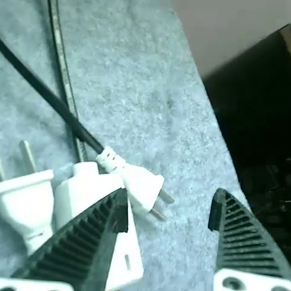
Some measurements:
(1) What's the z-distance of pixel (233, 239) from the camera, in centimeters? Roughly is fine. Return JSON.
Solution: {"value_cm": 9}
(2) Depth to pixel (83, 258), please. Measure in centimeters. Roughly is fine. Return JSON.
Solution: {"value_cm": 9}
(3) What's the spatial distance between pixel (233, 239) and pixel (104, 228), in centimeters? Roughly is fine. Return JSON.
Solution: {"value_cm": 5}
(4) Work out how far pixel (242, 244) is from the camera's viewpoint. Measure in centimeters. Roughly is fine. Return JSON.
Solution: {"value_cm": 9}
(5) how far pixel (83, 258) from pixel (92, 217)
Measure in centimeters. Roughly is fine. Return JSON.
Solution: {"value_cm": 2}
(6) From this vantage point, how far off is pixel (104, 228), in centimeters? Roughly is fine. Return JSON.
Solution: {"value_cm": 10}
